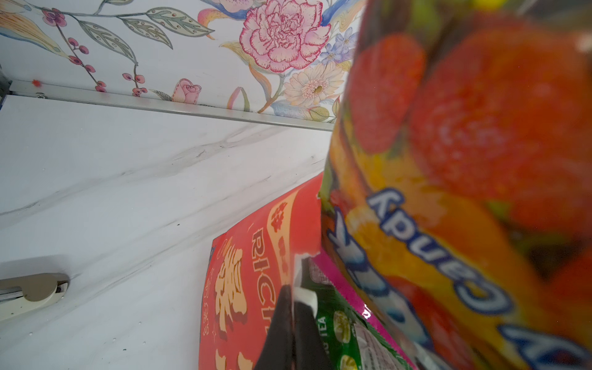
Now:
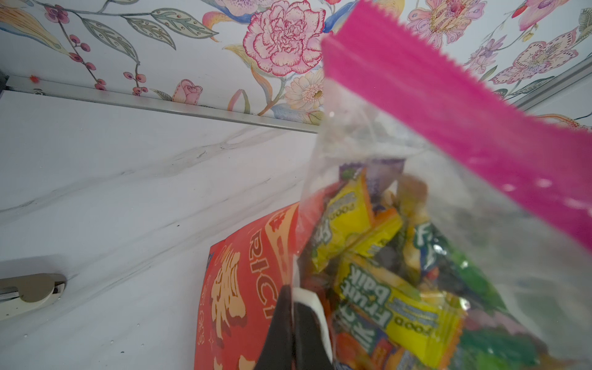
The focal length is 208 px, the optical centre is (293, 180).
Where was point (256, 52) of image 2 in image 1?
[253, 48]
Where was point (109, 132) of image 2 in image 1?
[109, 133]
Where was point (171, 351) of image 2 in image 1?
[173, 349]
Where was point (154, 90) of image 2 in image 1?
[153, 91]
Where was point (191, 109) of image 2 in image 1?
[191, 109]
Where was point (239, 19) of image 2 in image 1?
[234, 16]
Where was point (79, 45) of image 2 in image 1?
[77, 48]
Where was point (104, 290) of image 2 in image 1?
[106, 289]
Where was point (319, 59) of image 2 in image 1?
[318, 54]
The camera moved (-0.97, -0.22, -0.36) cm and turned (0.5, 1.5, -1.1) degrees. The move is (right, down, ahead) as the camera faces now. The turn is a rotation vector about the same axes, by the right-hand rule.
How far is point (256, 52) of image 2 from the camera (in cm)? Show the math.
Match in image 1: (253, 48)
Lens distortion: small, but non-square pixels can throw off triangulation
Estimated depth: about 37.3 cm
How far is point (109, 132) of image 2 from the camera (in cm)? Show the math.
Match in image 1: (109, 133)
Lens distortion: small
Without the rotation = (109, 133) rotated by (-0.5, -1.5, 1.1) degrees = (100, 130)
Shift in x = 100 - 109 = -9 px, too small to triangulate
Estimated depth: about 33.6 cm
